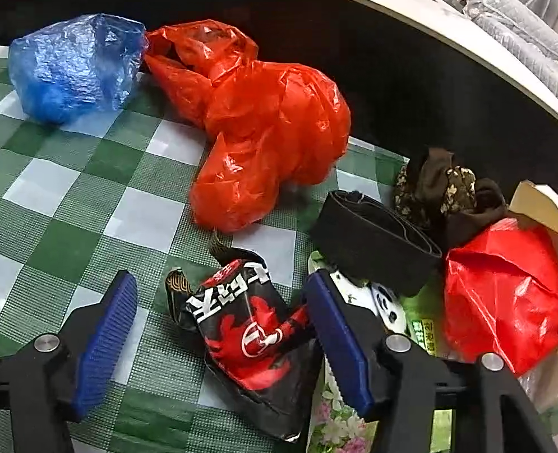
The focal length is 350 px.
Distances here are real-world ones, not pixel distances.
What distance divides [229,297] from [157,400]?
0.047m

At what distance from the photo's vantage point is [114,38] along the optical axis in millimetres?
162

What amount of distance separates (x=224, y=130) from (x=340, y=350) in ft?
0.358

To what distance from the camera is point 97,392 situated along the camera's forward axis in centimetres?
6.7

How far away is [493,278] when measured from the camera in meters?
0.140

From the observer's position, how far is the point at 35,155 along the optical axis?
0.149 meters

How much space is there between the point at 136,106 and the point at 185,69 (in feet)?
0.148

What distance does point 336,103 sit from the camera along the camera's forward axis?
0.490 ft

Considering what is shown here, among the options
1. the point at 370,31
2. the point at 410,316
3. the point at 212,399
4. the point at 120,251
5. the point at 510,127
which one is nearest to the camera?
the point at 212,399

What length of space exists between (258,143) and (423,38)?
0.138 metres

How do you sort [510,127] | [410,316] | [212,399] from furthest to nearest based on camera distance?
[510,127] → [410,316] → [212,399]

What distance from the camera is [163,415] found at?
10.6 centimetres

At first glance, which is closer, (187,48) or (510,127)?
(187,48)

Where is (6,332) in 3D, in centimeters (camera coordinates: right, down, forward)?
(-10.2, 4.5, 9.8)

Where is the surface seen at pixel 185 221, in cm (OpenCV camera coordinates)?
(-4.4, -0.2, 15.9)

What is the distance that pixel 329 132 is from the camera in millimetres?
148

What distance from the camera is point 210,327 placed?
0.380 ft

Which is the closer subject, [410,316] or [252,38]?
[410,316]

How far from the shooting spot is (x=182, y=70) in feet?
0.582

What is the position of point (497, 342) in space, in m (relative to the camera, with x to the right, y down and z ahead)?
(0.100, 0.054, 0.127)

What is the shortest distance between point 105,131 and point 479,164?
279 millimetres

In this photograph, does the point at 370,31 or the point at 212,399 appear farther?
the point at 370,31
